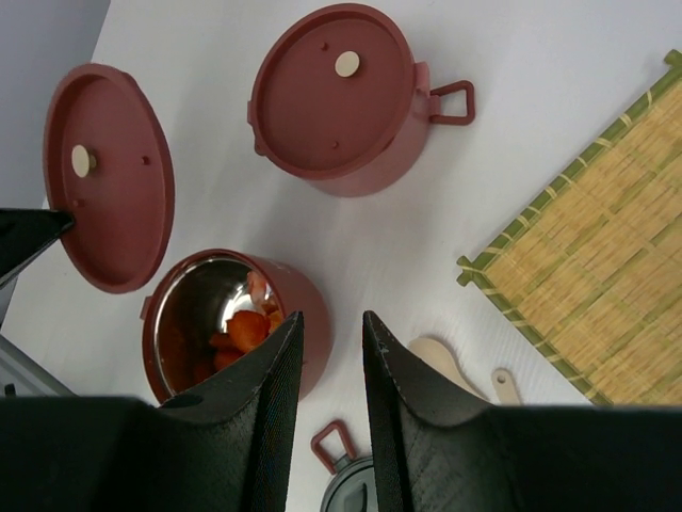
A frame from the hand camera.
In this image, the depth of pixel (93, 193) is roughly 0.28 metres.
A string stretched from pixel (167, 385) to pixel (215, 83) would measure 0.33 metres.
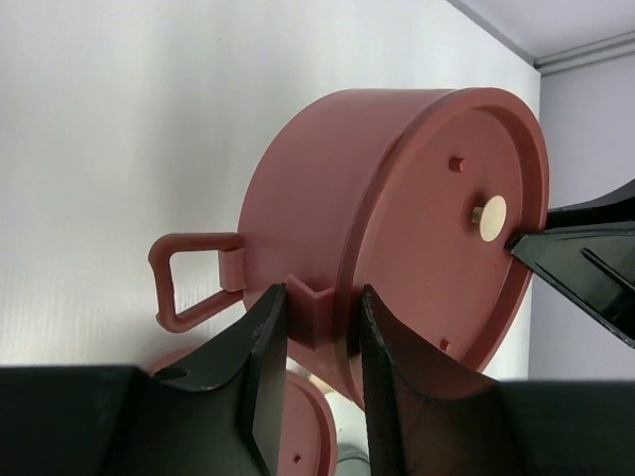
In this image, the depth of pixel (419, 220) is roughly 0.16 metres.
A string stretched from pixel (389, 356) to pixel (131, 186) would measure 0.27 metres.
